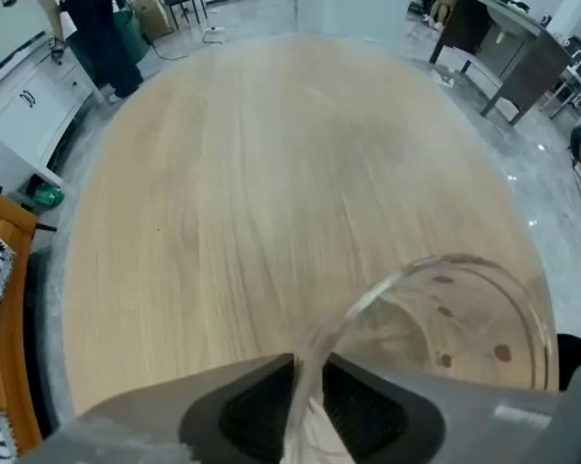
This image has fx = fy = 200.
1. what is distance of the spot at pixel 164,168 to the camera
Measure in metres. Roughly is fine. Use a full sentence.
The estimated depth of the spot at pixel 164,168 from the camera is 0.16 m.
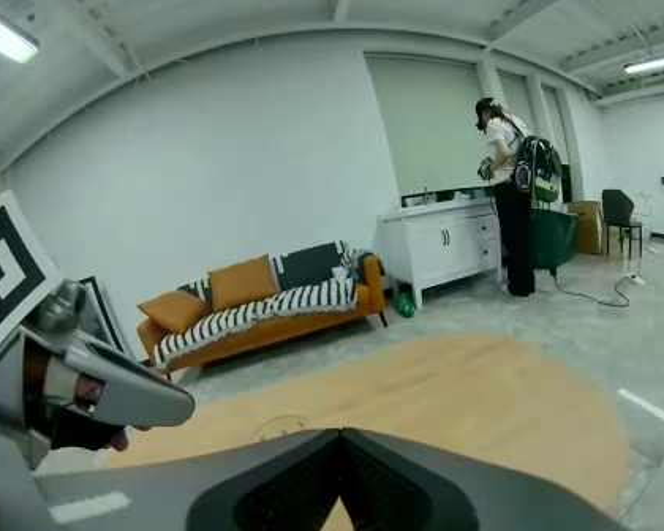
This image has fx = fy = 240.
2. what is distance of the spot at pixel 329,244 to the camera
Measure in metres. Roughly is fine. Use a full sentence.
The estimated depth of the spot at pixel 329,244 from the camera is 2.10 m.
